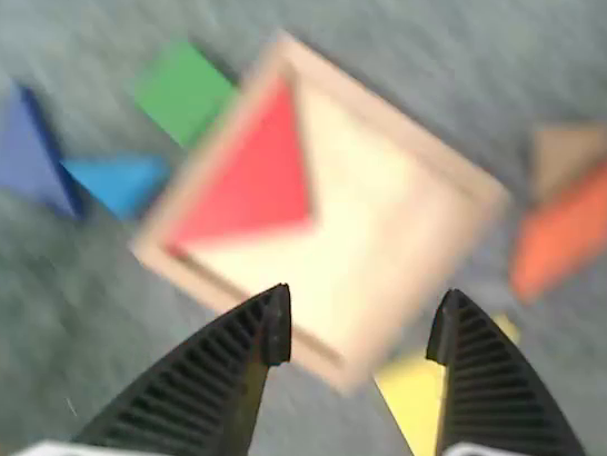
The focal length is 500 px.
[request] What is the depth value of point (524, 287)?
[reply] Seen from the camera, point (524, 287) lies at a depth of 23.9 centimeters.
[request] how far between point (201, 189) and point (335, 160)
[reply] Taking depth into account, point (201, 189) and point (335, 160) are 6.2 centimeters apart.
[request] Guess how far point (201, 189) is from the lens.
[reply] The camera sees point (201, 189) at a depth of 23.0 centimeters.
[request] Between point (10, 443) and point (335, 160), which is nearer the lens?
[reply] Between point (335, 160) and point (10, 443), the lens is nearest to point (335, 160).
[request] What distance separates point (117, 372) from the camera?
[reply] The distance between the lens and point (117, 372) is 25.8 centimeters.
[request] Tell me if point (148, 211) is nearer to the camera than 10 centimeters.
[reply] no
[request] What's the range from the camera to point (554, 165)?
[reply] Along the camera's viewing axis, point (554, 165) is 22.8 centimeters out.
